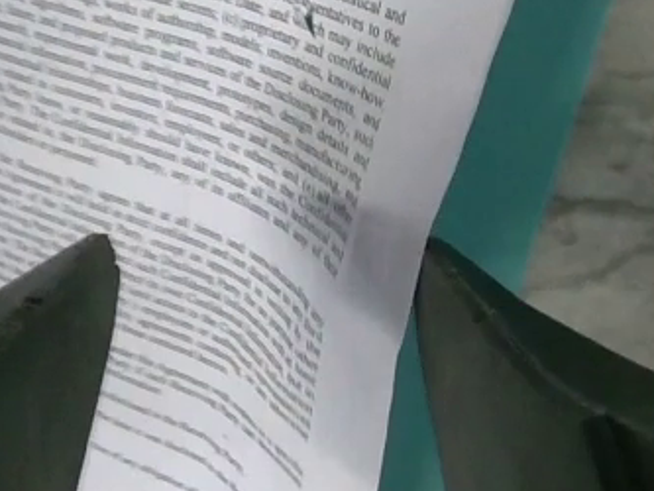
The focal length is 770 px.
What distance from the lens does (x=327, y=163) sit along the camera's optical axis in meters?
0.185

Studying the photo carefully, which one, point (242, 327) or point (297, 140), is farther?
point (242, 327)

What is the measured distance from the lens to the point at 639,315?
0.178m

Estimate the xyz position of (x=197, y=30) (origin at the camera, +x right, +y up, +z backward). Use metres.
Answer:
(-0.031, 0.052, -0.181)

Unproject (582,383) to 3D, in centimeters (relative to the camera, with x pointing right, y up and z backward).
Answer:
(2.6, -1.4, -8.2)

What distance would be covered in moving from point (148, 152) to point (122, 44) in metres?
0.029

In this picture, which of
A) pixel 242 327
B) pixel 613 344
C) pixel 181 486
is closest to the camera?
pixel 613 344

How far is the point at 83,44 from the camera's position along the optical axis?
0.633 ft

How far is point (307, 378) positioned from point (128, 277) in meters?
0.058

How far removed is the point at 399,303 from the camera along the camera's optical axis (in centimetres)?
19.3

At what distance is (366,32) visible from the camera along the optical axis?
16.9 cm

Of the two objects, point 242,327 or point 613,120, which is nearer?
point 613,120

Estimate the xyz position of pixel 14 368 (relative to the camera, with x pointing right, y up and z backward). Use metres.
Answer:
(-0.039, -0.015, -0.098)

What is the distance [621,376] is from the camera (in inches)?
3.35

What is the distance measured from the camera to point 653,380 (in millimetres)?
86

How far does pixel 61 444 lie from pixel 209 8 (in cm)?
10.6

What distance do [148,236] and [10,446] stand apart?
0.116m

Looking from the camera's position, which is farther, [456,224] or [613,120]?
[456,224]

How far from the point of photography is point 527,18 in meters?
0.159

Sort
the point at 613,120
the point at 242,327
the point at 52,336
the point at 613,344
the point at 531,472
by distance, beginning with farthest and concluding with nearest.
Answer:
1. the point at 242,327
2. the point at 613,344
3. the point at 613,120
4. the point at 52,336
5. the point at 531,472

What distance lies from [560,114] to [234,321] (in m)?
0.101

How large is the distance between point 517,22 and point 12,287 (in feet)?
0.366

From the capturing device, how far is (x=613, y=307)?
179 mm
